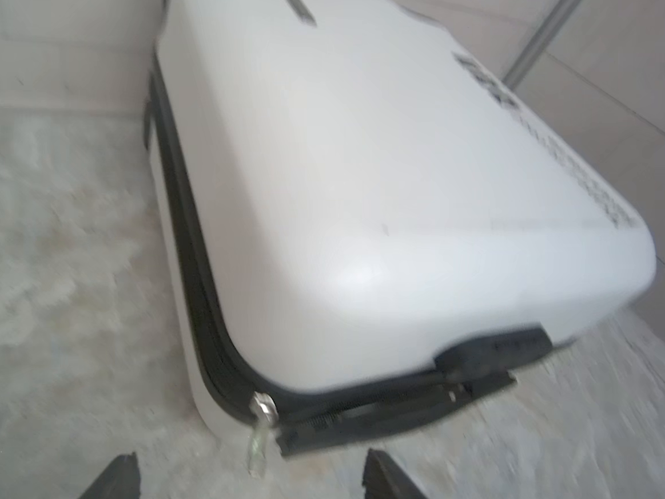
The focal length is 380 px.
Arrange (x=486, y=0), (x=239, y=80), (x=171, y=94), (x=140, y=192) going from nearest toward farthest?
(x=239, y=80) → (x=171, y=94) → (x=140, y=192) → (x=486, y=0)

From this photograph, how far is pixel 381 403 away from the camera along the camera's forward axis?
0.251 metres

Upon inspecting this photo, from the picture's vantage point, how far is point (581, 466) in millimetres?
449

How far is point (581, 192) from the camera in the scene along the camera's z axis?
28.2cm

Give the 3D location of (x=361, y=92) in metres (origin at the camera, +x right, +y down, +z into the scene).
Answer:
(0.015, -0.092, 0.251)

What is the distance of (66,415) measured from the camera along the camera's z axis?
0.823 feet

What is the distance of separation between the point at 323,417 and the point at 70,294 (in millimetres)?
246

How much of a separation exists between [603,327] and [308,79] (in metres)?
0.588

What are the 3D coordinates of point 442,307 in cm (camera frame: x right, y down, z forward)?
(4.7, 2.5, 18.7)

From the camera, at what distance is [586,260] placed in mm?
244

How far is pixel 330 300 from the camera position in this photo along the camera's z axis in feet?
0.523

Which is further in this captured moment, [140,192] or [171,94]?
[140,192]

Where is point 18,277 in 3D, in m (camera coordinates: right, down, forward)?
(-0.279, 0.024, 0.293)

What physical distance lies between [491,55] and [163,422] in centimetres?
82.3

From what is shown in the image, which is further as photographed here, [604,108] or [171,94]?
[604,108]

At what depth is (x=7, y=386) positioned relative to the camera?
0.243 metres

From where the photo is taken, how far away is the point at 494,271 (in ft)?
0.665

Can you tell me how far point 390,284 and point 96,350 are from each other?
10.14 inches

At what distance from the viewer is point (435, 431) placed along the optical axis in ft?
1.289

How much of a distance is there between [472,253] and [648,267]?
14.9cm

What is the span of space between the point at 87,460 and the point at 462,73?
0.408 m

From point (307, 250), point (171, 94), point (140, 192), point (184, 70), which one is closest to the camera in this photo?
point (307, 250)

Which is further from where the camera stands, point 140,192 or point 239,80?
point 140,192
